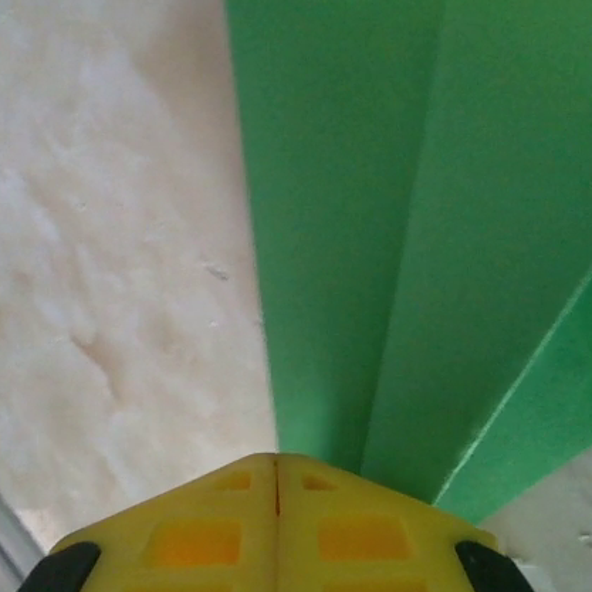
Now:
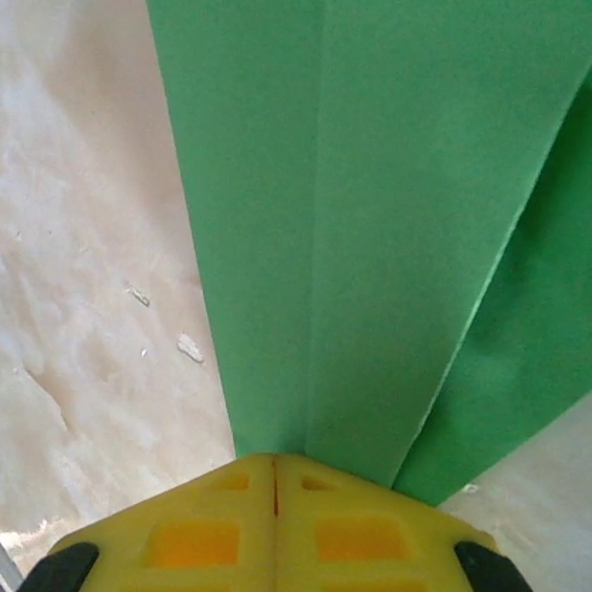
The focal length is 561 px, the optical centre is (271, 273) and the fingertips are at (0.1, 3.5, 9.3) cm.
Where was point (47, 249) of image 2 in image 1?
[114, 221]
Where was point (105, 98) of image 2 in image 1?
[203, 82]
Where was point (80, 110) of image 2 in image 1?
[171, 90]
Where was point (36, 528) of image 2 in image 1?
[61, 498]
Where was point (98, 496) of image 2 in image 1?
[141, 464]
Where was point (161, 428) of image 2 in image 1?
[224, 397]
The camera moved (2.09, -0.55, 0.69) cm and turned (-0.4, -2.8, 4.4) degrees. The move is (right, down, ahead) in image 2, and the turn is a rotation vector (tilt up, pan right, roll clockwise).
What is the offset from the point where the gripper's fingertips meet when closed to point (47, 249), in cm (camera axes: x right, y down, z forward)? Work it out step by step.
Same point in image 1: (114, 221)
Lens distortion: small
Without the rotation = (114, 221) rotated by (0.4, 2.8, -4.4) degrees = (139, 229)
Shift in x = 139 - 47 = 92 px
Pixels from centre = 139 - 271 = -132 px
Depth = (focal length * move right - pixels from centre * move ahead) / shift = (561 * 2.09 - (-132) * 0.69) / 92 = (1172.49 - (-91.08)) / 92 = 1263.57 / 92 = 13.7 cm
Right of the camera = (x - centre x) * depth / focal length = (47 - 271) * 13.7 / 561 = -5.5 cm
Down from the camera = (y - centre y) * depth / focal length = (249 - 273) * 13.7 / 561 = -0.6 cm
From the fingertips = (right, down, depth) - fingertips = (-5.5, -0.6, 13.7) - (0.1, 3.5, 9.3) = (-5.6, -4.1, 4.4) cm
Is that point where the fingertips would close? no
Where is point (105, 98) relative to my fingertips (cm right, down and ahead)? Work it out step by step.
Same point in image 1: (203, 82)
Lens distortion: small
Without the rotation = (203, 82) rotated by (0.4, 2.8, -4.4) degrees = (216, 83)
Shift in x = 216 - 105 = 111 px
Pixels from centre = 216 - 271 = -55 px
Depth = (focal length * move right - pixels from centre * move ahead) / shift = (561 * 2.09 - (-55) * 0.69) / 111 = (1172.49 - (-37.95)) / 111 = 1210.44 / 111 = 10.9 cm
Right of the camera = (x - centre x) * depth / focal length = (105 - 271) * 10.9 / 561 = -3.2 cm
Down from the camera = (y - centre y) * depth / focal length = (98 - 273) * 10.9 / 561 = -3.4 cm
From the fingertips = (right, down, depth) - fingertips = (-3.2, -3.4, 10.9) - (0.1, 3.5, 9.3) = (-3.3, -6.9, 1.6) cm
Is that point where the fingertips would close? no
